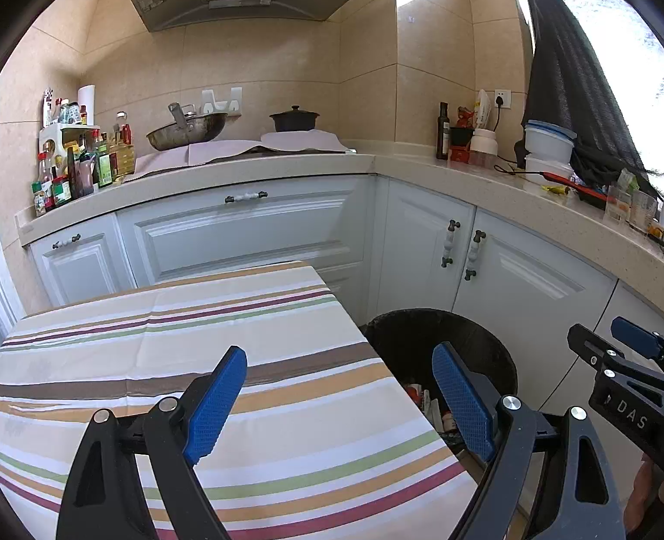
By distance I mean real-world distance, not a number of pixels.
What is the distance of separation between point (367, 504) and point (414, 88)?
1.095 meters

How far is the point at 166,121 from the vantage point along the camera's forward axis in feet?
2.907

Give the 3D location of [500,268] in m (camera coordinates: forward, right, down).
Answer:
(0.469, 0.347, -0.006)

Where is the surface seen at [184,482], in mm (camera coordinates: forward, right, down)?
(41, -36, 50)

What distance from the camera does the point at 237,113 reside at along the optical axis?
0.988m

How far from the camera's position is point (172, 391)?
22.7cm

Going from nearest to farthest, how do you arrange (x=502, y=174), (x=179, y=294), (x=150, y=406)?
(x=150, y=406)
(x=179, y=294)
(x=502, y=174)

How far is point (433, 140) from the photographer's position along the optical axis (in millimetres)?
900

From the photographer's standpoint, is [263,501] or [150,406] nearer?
[263,501]

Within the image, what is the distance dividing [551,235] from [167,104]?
55.15 inches

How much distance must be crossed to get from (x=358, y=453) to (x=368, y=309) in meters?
0.880

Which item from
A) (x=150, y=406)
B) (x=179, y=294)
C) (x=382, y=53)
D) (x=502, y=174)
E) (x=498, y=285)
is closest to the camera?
(x=150, y=406)

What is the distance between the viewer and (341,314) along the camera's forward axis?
360 mm

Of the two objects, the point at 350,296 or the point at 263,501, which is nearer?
the point at 263,501

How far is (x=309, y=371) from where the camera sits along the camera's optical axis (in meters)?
0.269

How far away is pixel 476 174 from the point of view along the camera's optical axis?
503mm

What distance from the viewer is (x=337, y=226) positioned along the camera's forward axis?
0.851 meters

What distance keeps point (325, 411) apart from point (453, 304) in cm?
50.2

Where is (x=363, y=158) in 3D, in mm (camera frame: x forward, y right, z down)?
(758, 93, -339)

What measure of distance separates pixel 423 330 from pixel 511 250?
24.2cm

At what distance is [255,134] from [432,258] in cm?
96.2

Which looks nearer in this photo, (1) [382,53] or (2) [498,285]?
(2) [498,285]

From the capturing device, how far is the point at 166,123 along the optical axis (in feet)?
2.929
